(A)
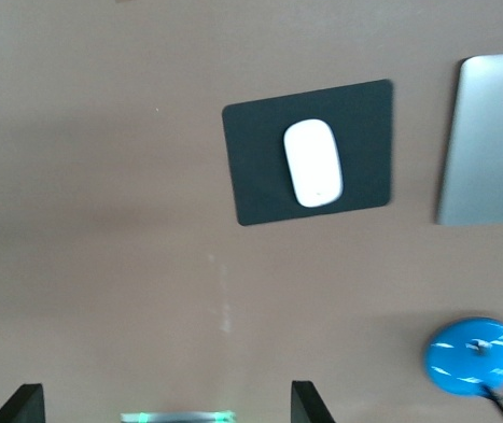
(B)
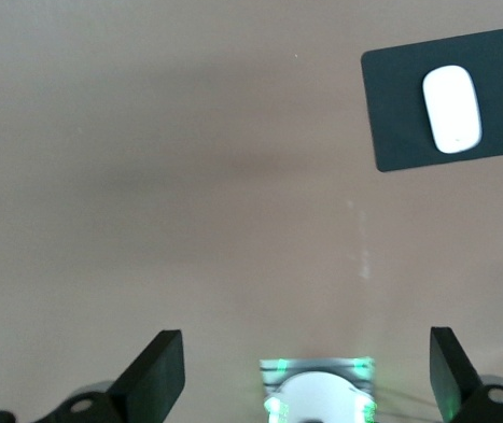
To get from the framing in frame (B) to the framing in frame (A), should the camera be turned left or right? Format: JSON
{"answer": "right"}
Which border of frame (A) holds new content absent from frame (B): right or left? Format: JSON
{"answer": "right"}
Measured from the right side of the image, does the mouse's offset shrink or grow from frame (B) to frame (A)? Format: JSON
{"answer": "grow"}
